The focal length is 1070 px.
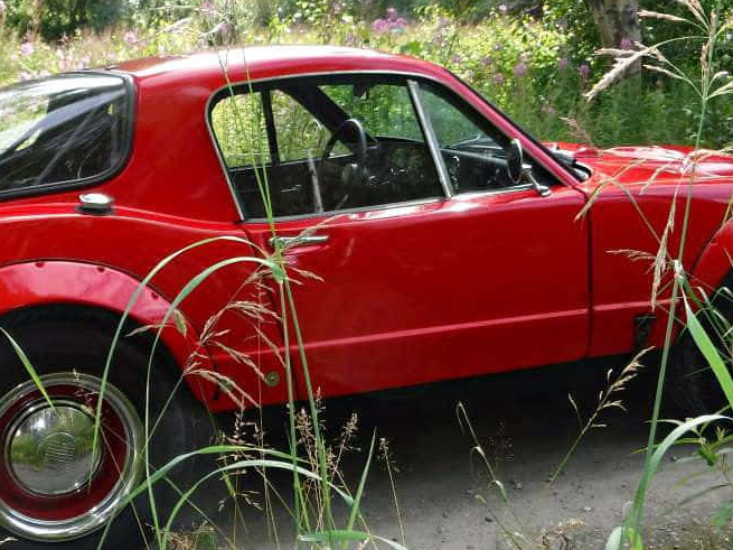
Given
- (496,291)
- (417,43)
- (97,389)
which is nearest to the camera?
(97,389)

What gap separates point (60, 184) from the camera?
330 cm

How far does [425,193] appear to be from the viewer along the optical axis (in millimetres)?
3764

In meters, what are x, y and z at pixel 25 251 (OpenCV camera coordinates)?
(-1.01, -0.07, 3.10)

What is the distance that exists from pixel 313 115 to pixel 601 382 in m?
1.54

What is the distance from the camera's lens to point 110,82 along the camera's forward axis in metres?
3.55

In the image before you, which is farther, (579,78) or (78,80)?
(579,78)

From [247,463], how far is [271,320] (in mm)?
1364

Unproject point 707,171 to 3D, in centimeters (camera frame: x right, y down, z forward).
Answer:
(128, -39, 411)

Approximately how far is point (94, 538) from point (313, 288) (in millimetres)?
1023

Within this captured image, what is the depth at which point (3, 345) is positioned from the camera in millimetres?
3061

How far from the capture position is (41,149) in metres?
3.37

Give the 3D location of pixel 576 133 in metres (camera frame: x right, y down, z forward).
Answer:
(0.49, -0.33, 2.54)

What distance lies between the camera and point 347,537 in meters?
1.86

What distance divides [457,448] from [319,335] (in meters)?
1.04

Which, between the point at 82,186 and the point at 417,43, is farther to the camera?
the point at 417,43

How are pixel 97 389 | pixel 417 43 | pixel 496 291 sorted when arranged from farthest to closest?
pixel 417 43 → pixel 496 291 → pixel 97 389

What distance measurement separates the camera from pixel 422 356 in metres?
3.65

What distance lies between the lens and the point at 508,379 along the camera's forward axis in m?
3.84

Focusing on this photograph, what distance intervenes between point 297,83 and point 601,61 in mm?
8221

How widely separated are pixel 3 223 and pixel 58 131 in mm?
442

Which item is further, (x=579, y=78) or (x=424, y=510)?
(x=579, y=78)

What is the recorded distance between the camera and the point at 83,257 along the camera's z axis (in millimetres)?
3165
